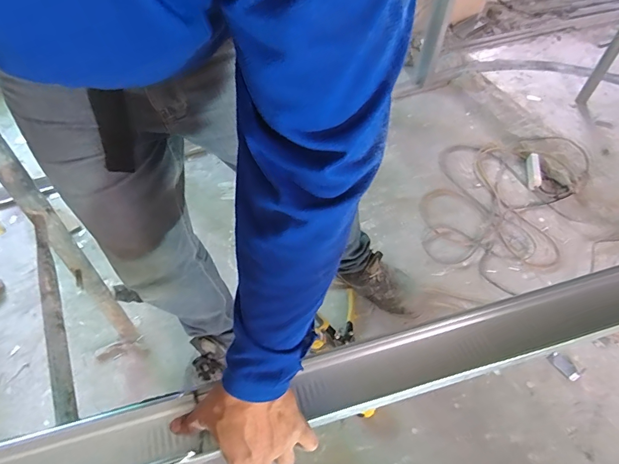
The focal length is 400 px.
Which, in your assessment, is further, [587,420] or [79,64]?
[587,420]

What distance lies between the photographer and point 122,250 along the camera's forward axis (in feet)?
1.84

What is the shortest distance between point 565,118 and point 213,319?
4.806 ft

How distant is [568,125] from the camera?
4.865 feet

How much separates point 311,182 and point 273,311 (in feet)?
0.43

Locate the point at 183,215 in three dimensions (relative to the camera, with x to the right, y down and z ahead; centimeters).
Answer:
(-20.4, -2.7, 62.7)

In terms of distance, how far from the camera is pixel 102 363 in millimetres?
971

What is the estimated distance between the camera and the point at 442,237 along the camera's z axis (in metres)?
1.23

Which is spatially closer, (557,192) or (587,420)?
(587,420)

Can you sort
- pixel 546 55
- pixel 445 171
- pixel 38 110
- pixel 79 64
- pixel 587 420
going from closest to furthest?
1. pixel 79 64
2. pixel 38 110
3. pixel 587 420
4. pixel 445 171
5. pixel 546 55

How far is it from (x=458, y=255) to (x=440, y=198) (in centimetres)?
22.4

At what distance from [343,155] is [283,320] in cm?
16.5

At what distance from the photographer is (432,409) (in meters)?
0.93

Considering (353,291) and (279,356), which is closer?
(279,356)

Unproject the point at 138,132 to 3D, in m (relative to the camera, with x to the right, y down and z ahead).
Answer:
(-0.217, -0.126, 0.493)

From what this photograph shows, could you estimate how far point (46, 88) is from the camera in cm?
42.4

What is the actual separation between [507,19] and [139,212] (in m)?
2.09

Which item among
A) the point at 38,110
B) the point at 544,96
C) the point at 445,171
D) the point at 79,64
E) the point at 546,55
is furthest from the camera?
the point at 546,55

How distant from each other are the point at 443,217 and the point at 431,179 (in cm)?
16.5

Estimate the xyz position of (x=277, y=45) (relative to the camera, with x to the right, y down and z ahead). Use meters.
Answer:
(-0.016, -0.091, 0.192)

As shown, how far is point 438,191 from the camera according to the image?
134.0 centimetres

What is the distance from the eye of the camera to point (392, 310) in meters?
1.05

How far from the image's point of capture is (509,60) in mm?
1762
